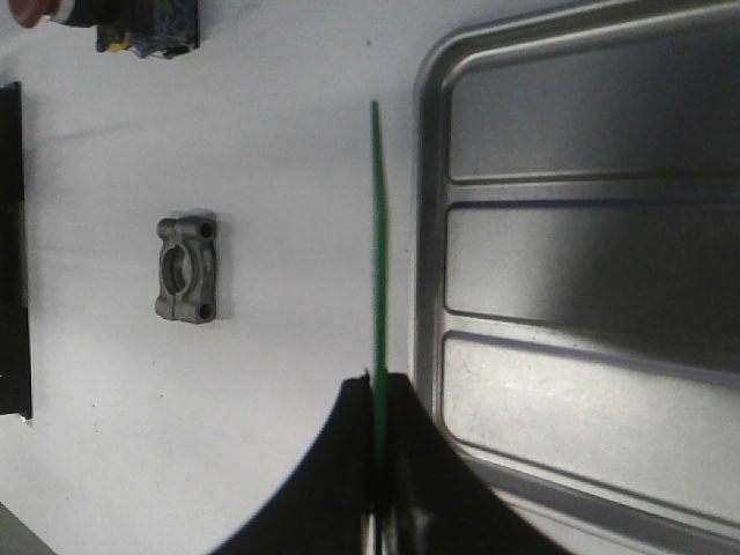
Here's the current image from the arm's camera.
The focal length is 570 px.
(1) What's the camera depth reading for the surface at (x=282, y=54)?
A. 6.1 centimetres
B. 15.5 centimetres
C. 9.8 centimetres
D. 24.6 centimetres
Solution: D. 24.6 centimetres
(2) What's the camera depth reading for the tray at pixel (x=578, y=266)?
A. 32.9 centimetres
B. 16.4 centimetres
Solution: B. 16.4 centimetres
(3) What's the camera depth reading for the surface at (x=527, y=300)?
A. 8.0 centimetres
B. 17.4 centimetres
Solution: B. 17.4 centimetres
(4) What's the camera depth reading for the surface at (x=386, y=53)?
A. 32.0 centimetres
B. 13.8 centimetres
C. 21.0 centimetres
Solution: C. 21.0 centimetres
(5) What's the camera depth reading for the surface at (x=259, y=400)?
A. 57.8 centimetres
B. 26.9 centimetres
Solution: B. 26.9 centimetres
(6) What's the camera depth reading for the surface at (x=700, y=360)?
A. 26.2 centimetres
B. 47.2 centimetres
C. 14.6 centimetres
Solution: C. 14.6 centimetres
